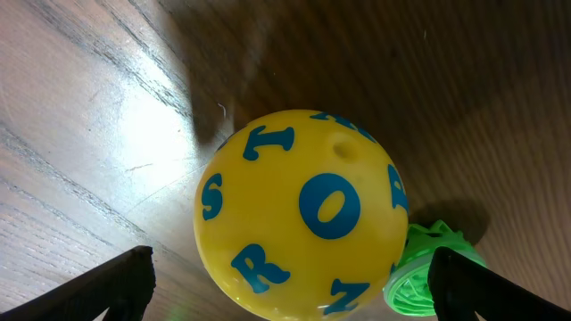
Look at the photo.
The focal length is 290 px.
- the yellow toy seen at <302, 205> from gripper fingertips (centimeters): 4.0
